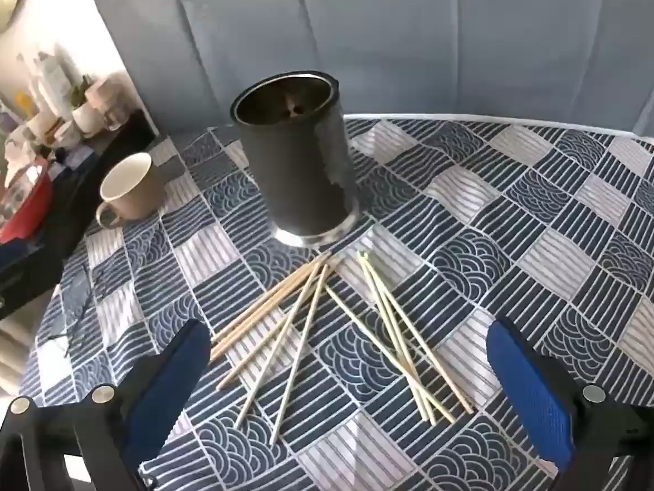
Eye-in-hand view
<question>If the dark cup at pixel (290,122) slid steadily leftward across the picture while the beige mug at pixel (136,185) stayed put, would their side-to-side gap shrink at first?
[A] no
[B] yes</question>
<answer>B</answer>
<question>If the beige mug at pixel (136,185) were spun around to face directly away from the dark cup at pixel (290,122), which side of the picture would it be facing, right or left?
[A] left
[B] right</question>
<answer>A</answer>
